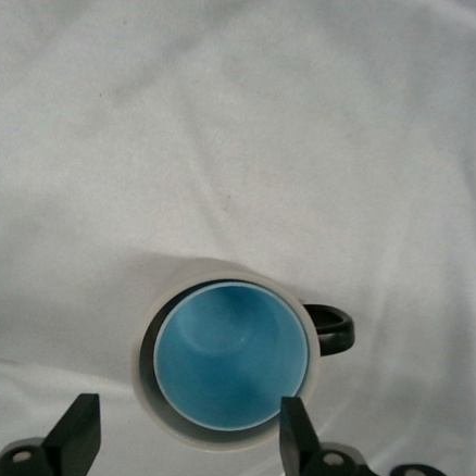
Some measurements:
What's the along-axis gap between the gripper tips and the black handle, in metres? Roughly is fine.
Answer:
0.10 m
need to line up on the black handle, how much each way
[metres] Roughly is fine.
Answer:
0.08 m right, 0.02 m up
